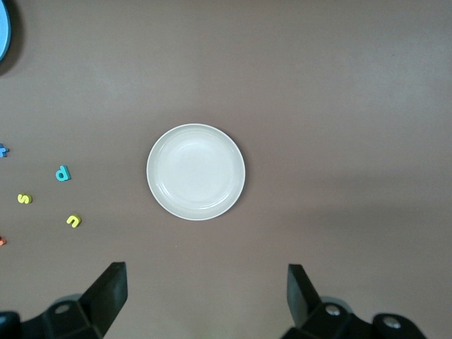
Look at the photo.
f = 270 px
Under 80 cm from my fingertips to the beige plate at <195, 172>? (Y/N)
Y
